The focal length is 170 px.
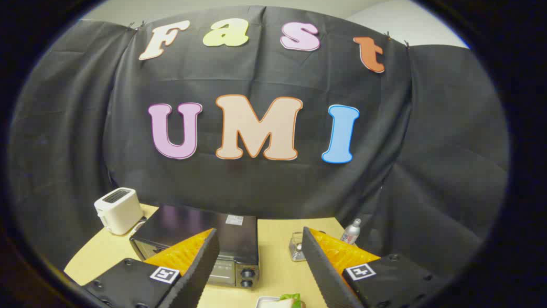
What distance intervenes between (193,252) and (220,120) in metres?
0.669

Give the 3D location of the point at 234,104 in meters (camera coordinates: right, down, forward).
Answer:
(-0.159, -0.235, 0.669)

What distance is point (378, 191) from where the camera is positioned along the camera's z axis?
861 mm

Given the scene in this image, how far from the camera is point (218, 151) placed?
715 millimetres

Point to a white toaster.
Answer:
(118, 210)

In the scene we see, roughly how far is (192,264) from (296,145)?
69.7 centimetres

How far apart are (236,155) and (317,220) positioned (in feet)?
1.799

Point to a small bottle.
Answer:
[352, 231]

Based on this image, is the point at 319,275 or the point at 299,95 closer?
the point at 319,275

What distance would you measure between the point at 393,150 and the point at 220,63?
3.247ft

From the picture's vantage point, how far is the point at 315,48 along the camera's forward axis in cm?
63.2

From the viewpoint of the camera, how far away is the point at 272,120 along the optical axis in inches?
27.65

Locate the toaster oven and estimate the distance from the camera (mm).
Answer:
(237, 243), 368 mm

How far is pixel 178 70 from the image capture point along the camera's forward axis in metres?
0.615

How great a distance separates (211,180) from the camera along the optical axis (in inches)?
29.45

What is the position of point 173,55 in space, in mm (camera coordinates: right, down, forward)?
(-464, -556, 589)

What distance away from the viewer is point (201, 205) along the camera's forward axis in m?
0.779

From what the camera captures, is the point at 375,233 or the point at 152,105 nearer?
the point at 152,105

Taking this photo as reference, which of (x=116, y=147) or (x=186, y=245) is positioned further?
(x=116, y=147)

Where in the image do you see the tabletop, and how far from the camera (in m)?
(269, 267), 0.463 m

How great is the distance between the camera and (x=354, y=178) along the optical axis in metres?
0.792
